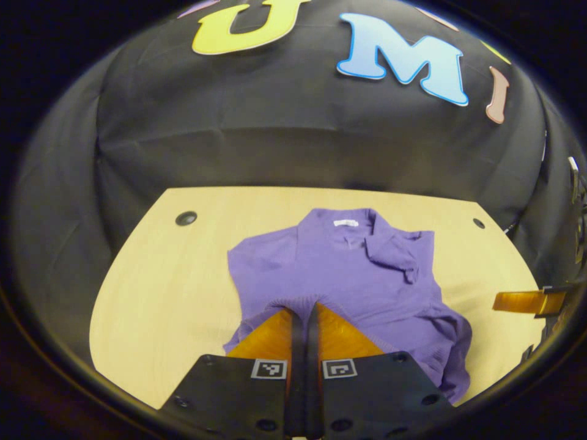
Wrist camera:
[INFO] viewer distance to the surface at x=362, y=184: 53 centimeters
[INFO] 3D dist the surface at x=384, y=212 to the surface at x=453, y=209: 30 centimeters
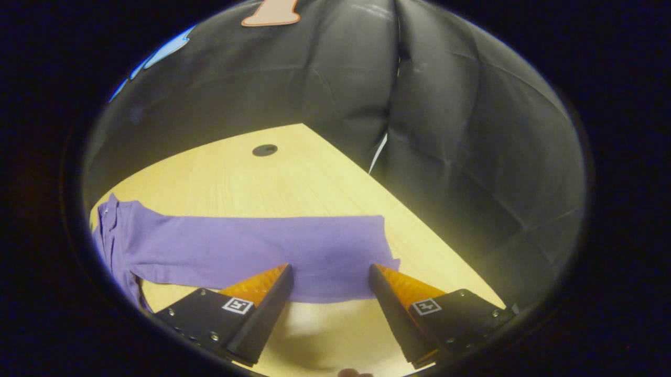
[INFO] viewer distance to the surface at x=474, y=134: 34 centimeters
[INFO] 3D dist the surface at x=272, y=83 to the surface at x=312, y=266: 47 centimeters
